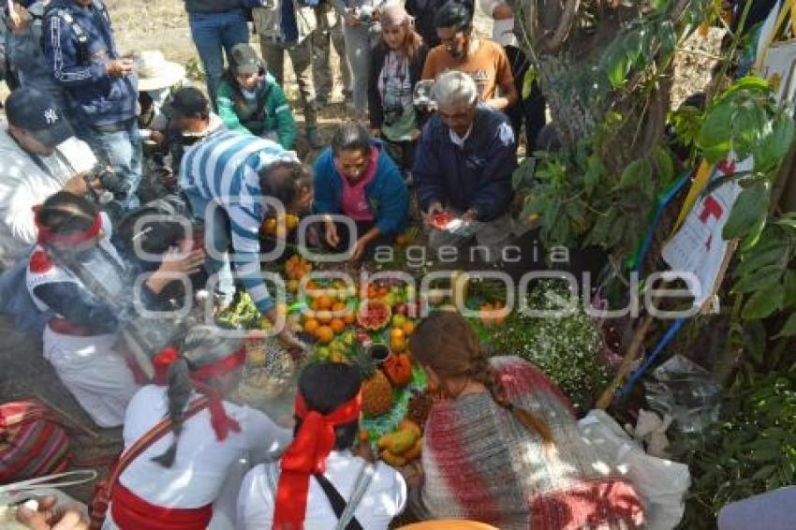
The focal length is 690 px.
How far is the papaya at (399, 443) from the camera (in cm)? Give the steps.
Endpoints: (377, 443), (420, 439)
Real span ≈ 21.7 cm
Span in pixels = √((420 - 377)² + (443 - 439)²) = 43 px
Depth = focal length × real span / span in pixels = 690 × 21.7 / 43 = 348.2 cm
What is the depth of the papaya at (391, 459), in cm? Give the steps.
Endpoints: (380, 454), (405, 464)
Real span ≈ 14.2 cm
Span in pixels = √((405 - 380)² + (464 - 454)²) = 27 px
Depth = focal length × real span / span in pixels = 690 × 14.2 / 27 = 362.9 cm
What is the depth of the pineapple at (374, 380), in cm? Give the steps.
Endpoints: (374, 343), (378, 417)
Real span ≈ 40.3 cm
Span in pixels = √((378 - 374)² + (417 - 343)²) = 74 px
Depth = focal length × real span / span in pixels = 690 × 40.3 / 74 = 375.8 cm
